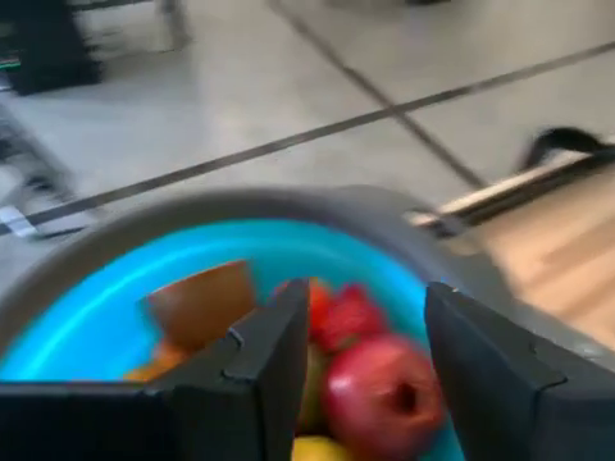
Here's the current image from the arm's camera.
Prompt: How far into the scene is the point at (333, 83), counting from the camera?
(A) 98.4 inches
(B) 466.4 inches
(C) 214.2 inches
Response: A

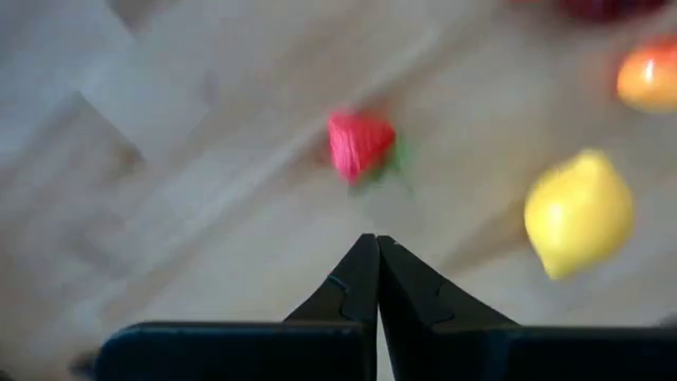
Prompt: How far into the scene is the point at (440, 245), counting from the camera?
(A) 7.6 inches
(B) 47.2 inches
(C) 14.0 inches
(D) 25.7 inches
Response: A

